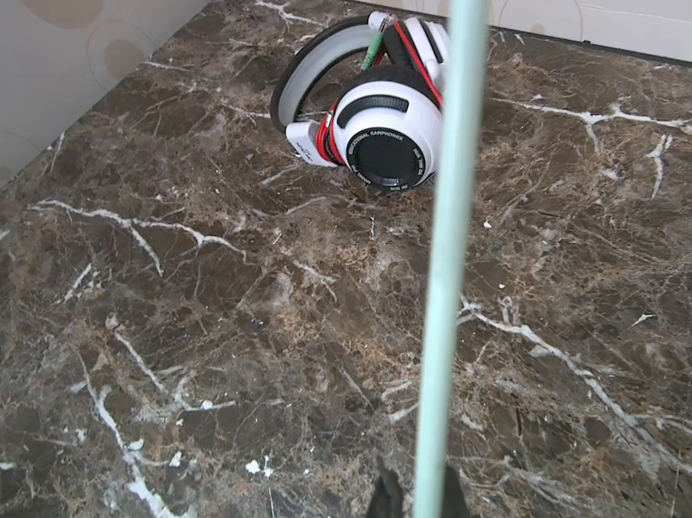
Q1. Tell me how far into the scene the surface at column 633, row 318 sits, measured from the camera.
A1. 0.247 m.

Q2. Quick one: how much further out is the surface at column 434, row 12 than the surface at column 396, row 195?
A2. 0.152 m.

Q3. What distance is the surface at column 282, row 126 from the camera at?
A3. 0.413 m.

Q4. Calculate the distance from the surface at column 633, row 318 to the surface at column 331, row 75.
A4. 0.412 m.

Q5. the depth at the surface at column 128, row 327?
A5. 0.394 m.

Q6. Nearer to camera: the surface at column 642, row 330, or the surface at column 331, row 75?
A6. The surface at column 642, row 330.

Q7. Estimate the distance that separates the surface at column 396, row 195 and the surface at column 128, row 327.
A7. 0.268 m.

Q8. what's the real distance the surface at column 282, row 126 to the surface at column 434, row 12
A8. 0.283 m.

